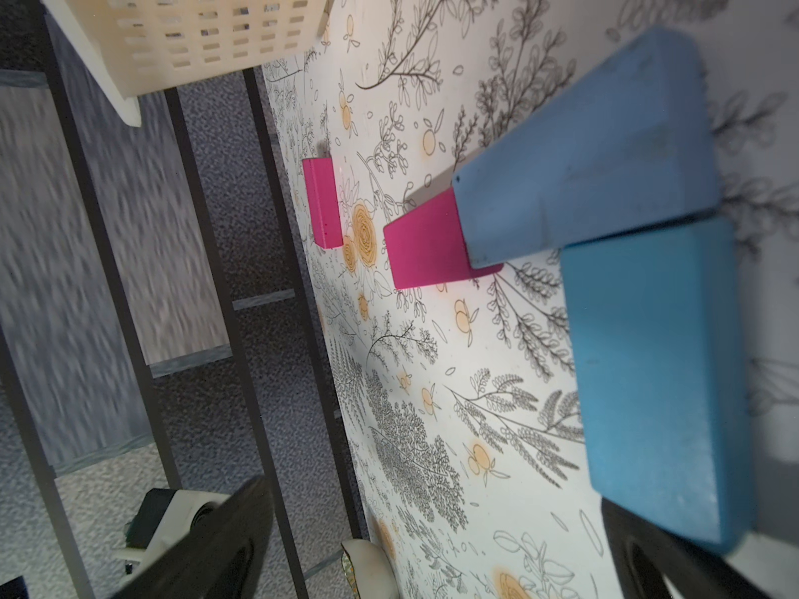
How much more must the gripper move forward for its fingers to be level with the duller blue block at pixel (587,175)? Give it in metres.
0.014m
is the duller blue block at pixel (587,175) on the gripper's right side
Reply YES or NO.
YES
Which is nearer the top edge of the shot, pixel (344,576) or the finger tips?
the finger tips
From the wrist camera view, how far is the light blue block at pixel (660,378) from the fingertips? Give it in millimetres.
64mm
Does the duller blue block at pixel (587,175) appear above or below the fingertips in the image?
above
